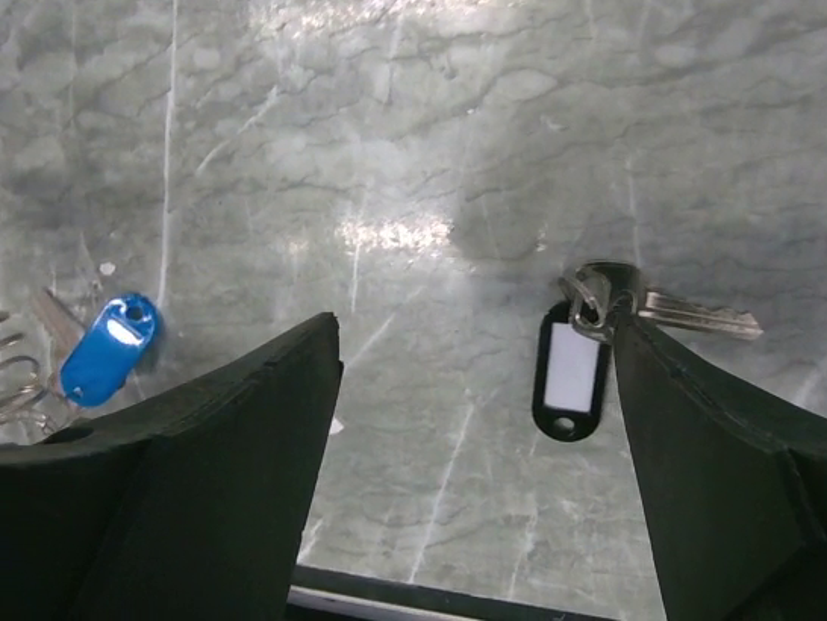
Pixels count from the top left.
Prompt: In this photo, is the gripper on the right or the left side of the blue tag?
[A] right
[B] left
Response: [A] right

Prompt: For the blue tag, the stationary target, which direction must the key blade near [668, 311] be moved horizontally in the image?
[A] left
[B] right
Response: [A] left

